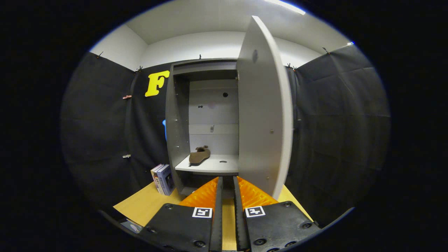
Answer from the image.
What is the direct line distance between point [137, 81] and point [219, 91]?
A: 0.569 meters
B: 0.984 meters
C: 0.329 meters

B

What is the direct line distance between point [149, 196] and point [233, 54]?
A: 2.944 meters
B: 1.648 meters

B

What is the direct line distance between point [221, 164] and point [217, 71]?
A: 0.346 meters
B: 0.555 meters

B

